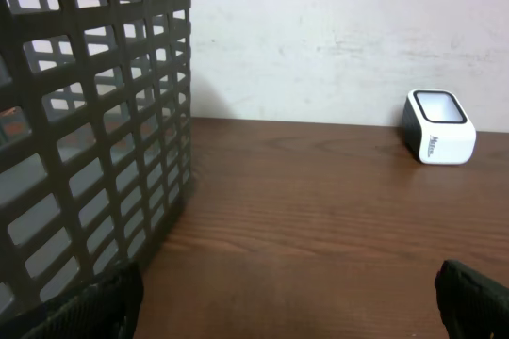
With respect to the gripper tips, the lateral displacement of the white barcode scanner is 23.1 centimeters right.
